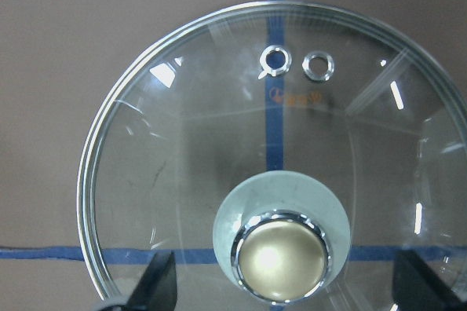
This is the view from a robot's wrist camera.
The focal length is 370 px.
Question: How do I reposition the tool tip sideways and up or down so it's aimed at the lid at (x=308, y=96)?
Answer: I'd say 1.5 cm to the right and 7.0 cm up.

Question: Moving forward 3 cm along where it's aimed, does the hand stay short of the lid at (x=308, y=96)? Write 1 for yes and 0 for no.
Answer: 1

